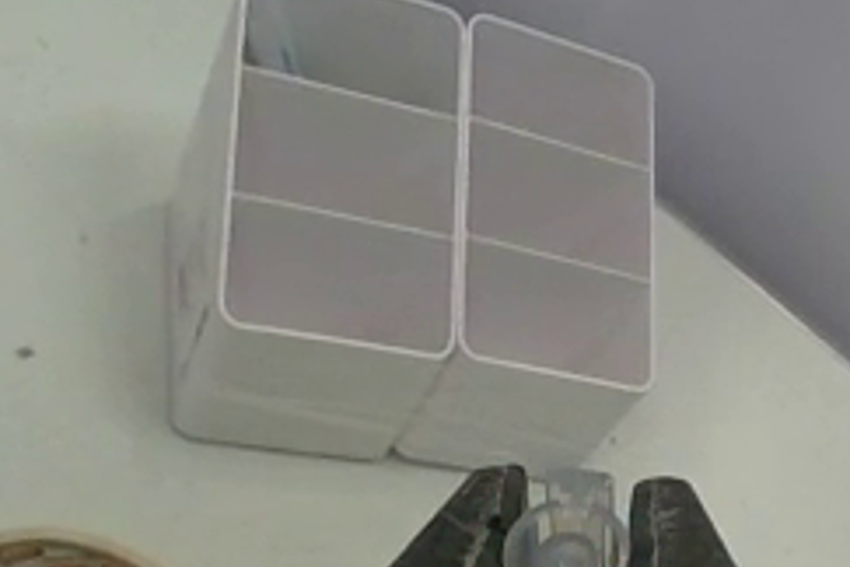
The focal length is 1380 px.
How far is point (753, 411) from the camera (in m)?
0.74
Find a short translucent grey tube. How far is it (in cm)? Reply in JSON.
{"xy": [568, 547], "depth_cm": 12.4}
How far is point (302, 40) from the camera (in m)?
0.57
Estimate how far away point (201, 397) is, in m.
0.53
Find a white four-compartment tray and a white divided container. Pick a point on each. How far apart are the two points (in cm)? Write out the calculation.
White four-compartment tray: pixel (414, 215), depth ~ 58.1 cm
White divided container: pixel (320, 190), depth ~ 56.6 cm
Difference across the image ~ 3.8 cm
Depth difference = 58.1 - 56.6 = 1.5 cm
Distance = sqrt(difference across the image**2 + depth difference**2) = sqrt(3.8**2 + 1.5**2) = 4.1 cm
